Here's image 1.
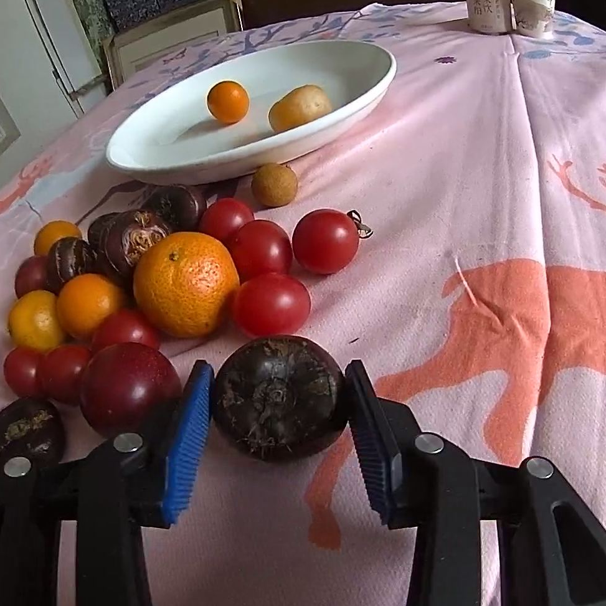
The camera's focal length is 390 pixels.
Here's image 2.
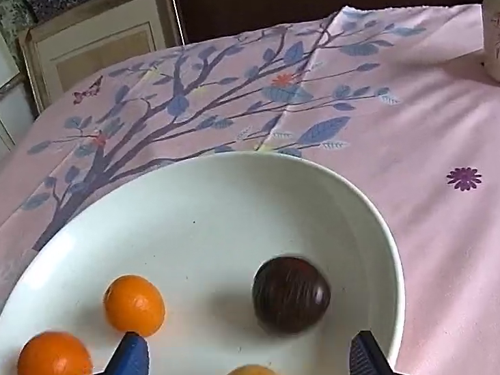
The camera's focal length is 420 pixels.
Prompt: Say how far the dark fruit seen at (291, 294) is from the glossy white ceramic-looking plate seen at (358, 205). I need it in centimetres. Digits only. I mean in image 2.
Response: 6.3

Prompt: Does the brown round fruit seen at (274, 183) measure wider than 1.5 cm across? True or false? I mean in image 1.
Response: True

